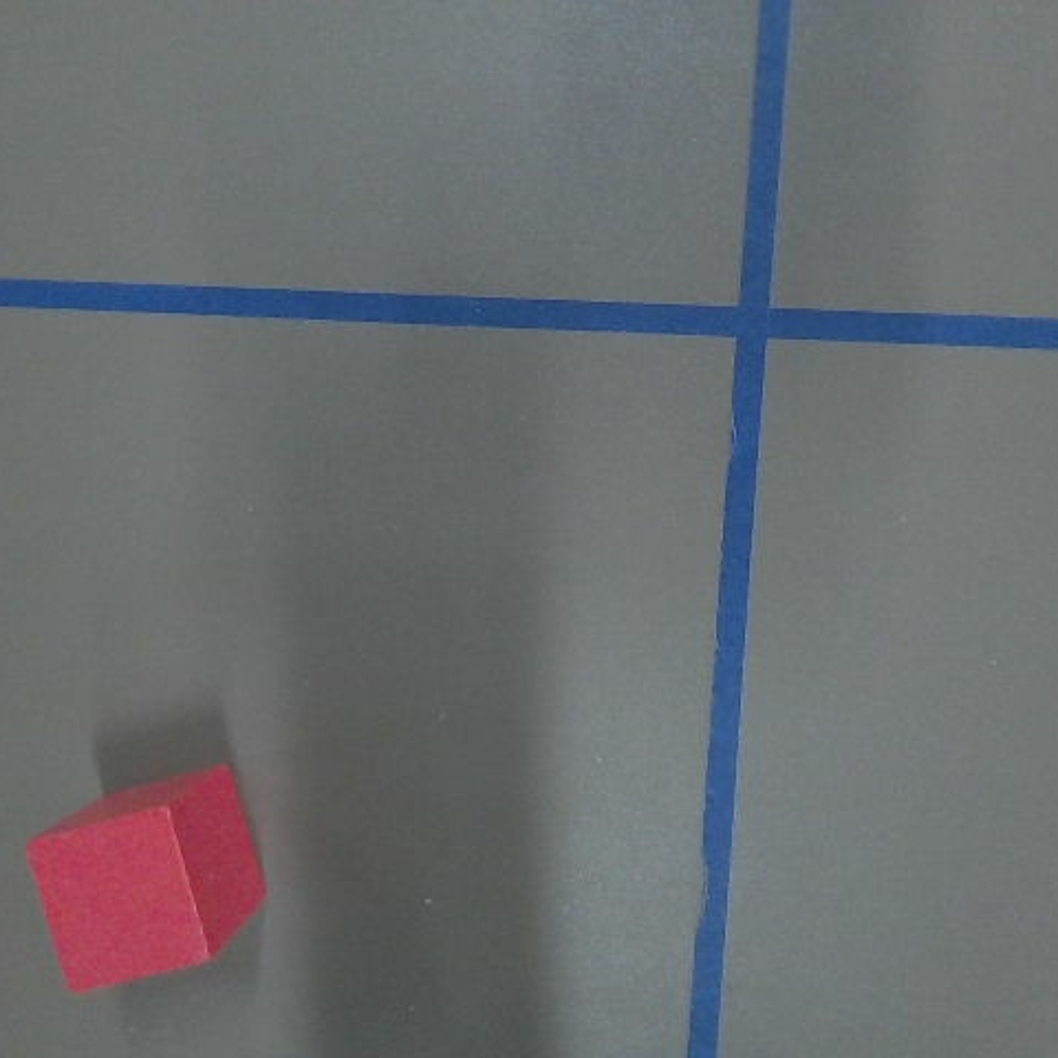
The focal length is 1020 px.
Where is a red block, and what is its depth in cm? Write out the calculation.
Pixel: (150, 880)
Edges: (124, 792), (174, 968)
Span in pixels = √((174 - 124)² + (968 - 792)²) = 183 px
True span ≈ 6.1 cm
Depth = focal length · true span / span in pixels = 1020 · 6.1 / 183 = 34.0 cm
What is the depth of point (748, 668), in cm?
35.0
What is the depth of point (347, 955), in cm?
36.7
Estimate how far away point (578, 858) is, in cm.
35.8
